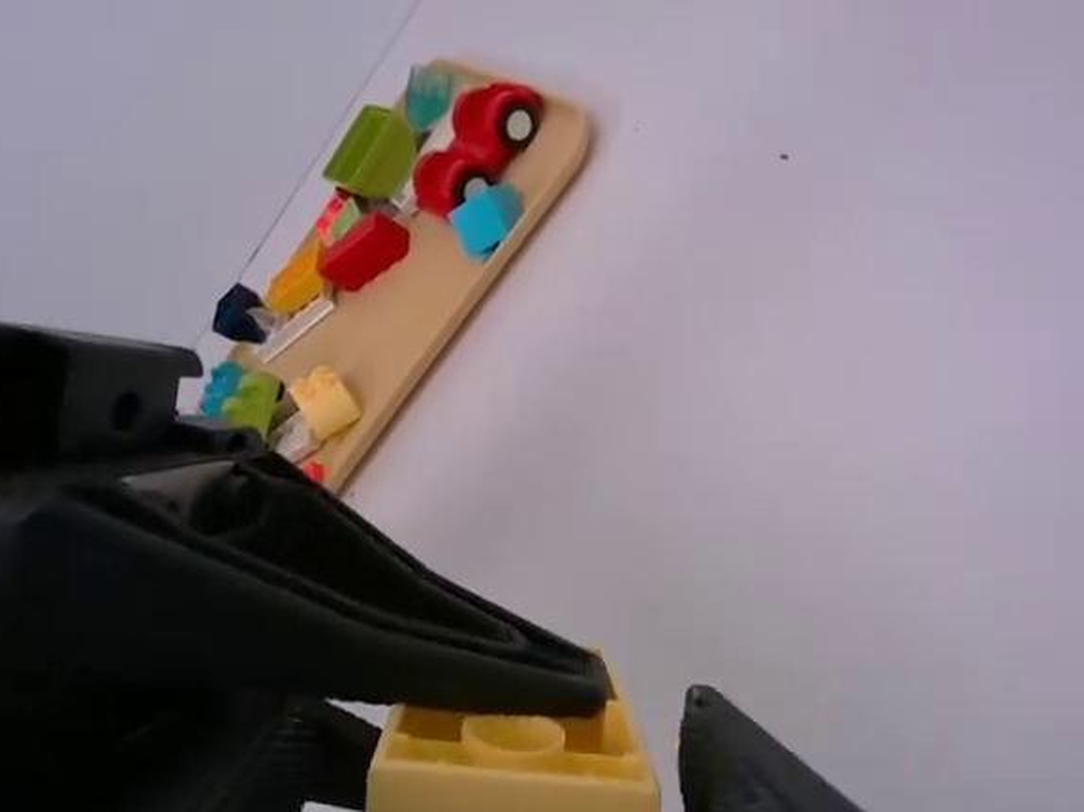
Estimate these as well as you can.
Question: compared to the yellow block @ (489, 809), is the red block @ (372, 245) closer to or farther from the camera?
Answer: farther

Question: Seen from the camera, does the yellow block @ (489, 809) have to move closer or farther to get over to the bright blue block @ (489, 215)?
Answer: farther

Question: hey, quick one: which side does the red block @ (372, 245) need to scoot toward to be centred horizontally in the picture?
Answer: right

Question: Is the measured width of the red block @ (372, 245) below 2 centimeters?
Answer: Nope

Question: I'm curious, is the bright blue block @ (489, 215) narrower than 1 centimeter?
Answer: Nope

